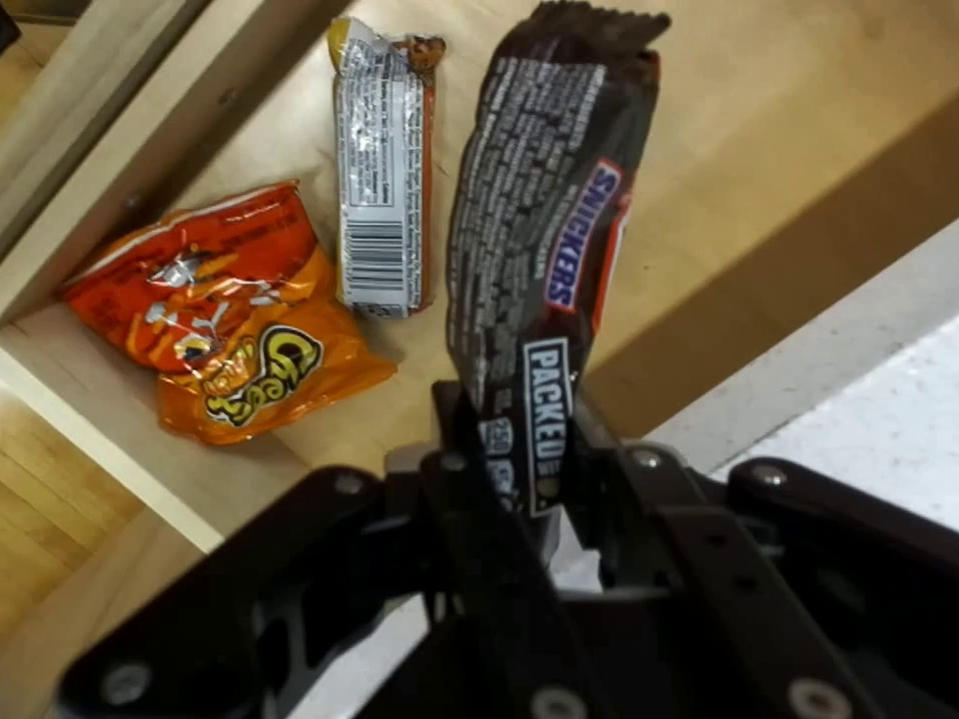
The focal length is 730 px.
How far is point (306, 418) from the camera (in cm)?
38.3
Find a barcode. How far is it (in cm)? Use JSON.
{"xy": [377, 256], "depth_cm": 31.9}
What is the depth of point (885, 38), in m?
0.283
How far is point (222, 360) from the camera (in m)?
0.323
